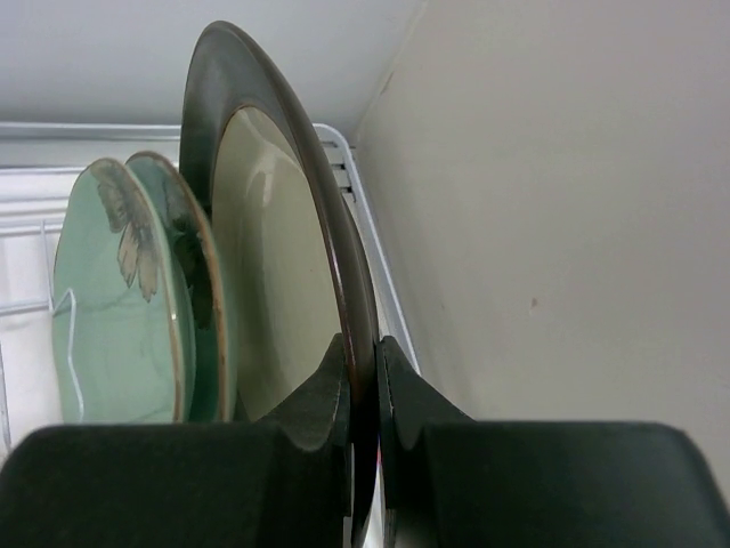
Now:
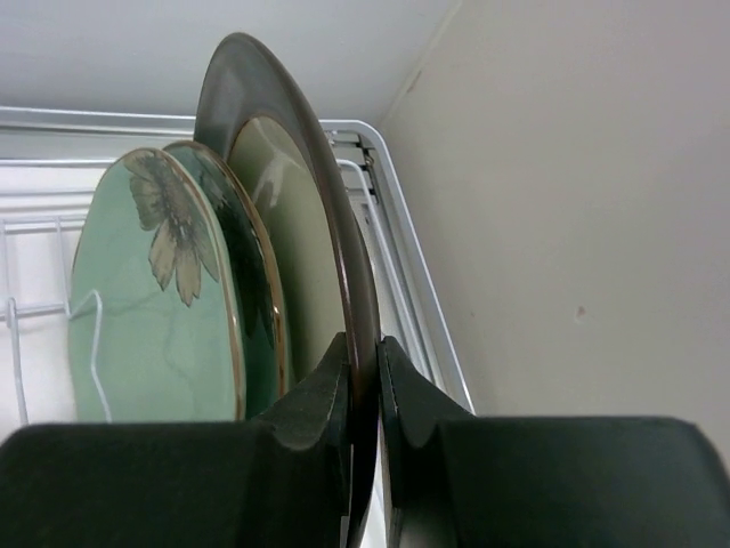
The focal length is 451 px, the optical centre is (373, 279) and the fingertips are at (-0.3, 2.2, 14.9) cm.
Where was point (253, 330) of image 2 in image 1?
[209, 322]
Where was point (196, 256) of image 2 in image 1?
[153, 256]
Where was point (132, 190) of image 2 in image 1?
[101, 195]
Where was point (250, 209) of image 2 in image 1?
[196, 213]
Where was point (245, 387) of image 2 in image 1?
[186, 375]
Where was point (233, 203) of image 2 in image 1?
[184, 209]
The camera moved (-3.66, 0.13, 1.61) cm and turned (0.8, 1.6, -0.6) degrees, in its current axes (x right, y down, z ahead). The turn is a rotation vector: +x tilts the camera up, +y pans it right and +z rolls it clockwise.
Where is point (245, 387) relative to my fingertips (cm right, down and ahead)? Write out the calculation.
Same point in image 1: (186, 375)
Lens distortion: small
Corrected for the turn = (186, 375) rotated by (-0.8, -1.6, 0.6) degrees = (169, 381)
Shift in x = 169 - 245 = -76 px
Pixels from centre = 169 - 373 = -204 px
Depth = (focal length * move right - pixels from centre * move ahead) / shift = (451 * (-3.66) - (-204) * 1.61) / (-76) = (-1650.66 - (-328.44)) / (-76) = -1322.22 / (-76) = 17.4 cm
Right of the camera = (x - centre x) * depth / focal length = (245 - 373) * 17.4 / 451 = -4.9 cm
Down from the camera = (y - centre y) * depth / focal length = (387 - 279) * 17.4 / 451 = 4.2 cm
From the fingertips = (right, down, depth) - fingertips = (-4.9, 4.2, 17.4) - (-0.3, 2.2, 14.9) = (-4.6, 2.0, 2.5) cm
Between the fingers? no
